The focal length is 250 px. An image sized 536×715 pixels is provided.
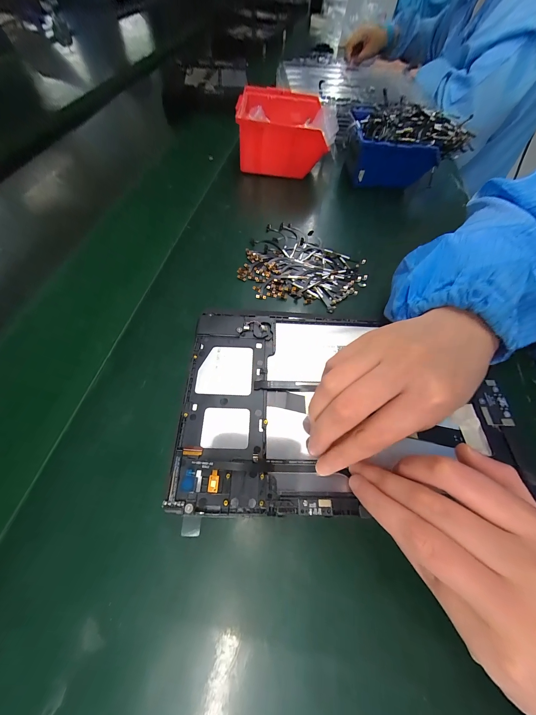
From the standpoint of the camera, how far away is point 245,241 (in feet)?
1.016

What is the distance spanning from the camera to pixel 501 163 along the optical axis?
1.895ft

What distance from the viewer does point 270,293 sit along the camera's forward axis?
27.3cm

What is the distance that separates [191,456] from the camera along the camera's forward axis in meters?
0.161

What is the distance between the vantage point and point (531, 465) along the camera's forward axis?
19.9cm

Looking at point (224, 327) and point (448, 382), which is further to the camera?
point (224, 327)

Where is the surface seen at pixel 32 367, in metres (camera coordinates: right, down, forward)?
(-0.737, 0.031, 0.778)

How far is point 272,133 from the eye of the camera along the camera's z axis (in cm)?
32.5

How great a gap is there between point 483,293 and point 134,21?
1.386m

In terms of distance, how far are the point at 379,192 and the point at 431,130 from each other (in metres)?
0.085

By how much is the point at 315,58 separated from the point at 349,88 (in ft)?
0.872

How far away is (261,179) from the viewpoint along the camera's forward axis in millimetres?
378

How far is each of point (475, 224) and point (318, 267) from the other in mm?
148

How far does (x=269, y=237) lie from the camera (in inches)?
12.51

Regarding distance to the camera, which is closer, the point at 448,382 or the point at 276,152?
the point at 448,382

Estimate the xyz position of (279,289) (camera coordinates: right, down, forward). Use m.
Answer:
(0.013, -0.075, 0.275)

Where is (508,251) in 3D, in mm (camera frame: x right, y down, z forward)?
(174, -76, 179)

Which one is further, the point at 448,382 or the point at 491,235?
the point at 491,235

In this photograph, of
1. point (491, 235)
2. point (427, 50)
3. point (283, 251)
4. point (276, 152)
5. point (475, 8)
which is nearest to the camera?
point (491, 235)

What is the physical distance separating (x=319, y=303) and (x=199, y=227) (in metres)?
0.182

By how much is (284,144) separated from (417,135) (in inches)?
6.88

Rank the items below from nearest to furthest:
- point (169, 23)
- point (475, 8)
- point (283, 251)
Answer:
1. point (283, 251)
2. point (475, 8)
3. point (169, 23)

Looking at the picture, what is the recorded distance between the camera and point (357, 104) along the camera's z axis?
404 millimetres
